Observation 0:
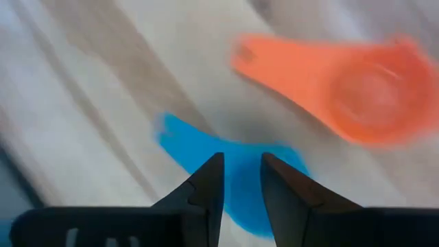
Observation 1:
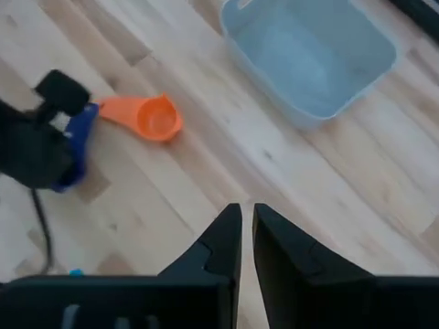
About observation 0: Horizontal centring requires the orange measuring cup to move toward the left.
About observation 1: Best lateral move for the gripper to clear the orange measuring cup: right.
